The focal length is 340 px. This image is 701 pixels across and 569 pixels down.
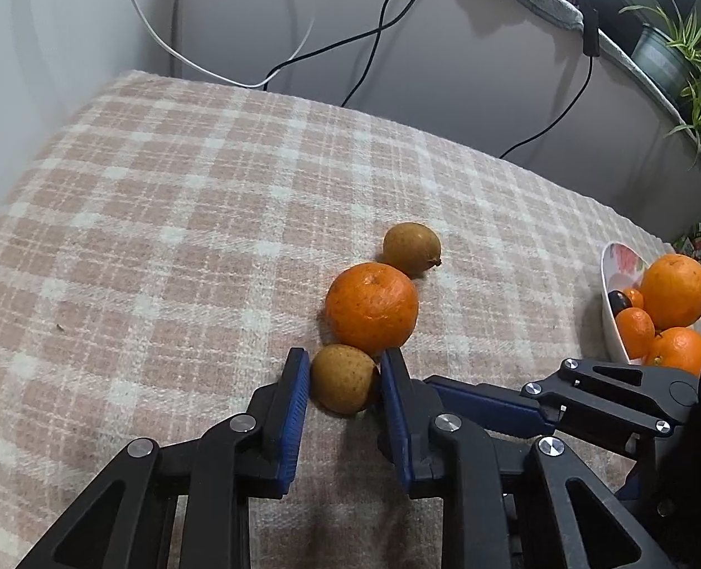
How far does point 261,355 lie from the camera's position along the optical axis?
0.431 feet

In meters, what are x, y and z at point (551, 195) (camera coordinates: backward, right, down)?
(-0.299, 0.206, -0.088)

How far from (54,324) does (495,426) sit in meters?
0.188

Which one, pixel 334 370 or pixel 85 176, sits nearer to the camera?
pixel 334 370

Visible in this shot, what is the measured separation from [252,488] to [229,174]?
0.162m

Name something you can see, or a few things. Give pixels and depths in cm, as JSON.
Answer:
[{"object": "brown fruit", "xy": [344, 385], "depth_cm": 11.9}, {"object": "mandarin", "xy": [372, 308], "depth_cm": 12.7}]

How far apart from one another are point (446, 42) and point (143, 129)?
351 mm

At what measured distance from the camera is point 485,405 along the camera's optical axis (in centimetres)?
12.2

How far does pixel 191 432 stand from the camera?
0.106 metres

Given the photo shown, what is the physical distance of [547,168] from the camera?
488 millimetres

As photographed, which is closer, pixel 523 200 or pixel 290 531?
pixel 290 531

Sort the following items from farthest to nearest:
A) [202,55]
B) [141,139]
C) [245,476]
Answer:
[202,55] → [141,139] → [245,476]

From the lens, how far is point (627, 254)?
0.779 ft

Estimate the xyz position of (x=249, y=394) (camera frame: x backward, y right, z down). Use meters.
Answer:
(-0.121, -0.038, 0.042)

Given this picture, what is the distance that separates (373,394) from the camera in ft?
0.407

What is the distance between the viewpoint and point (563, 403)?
0.358 ft

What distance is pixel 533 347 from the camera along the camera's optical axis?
0.595ft

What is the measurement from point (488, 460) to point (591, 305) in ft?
0.745
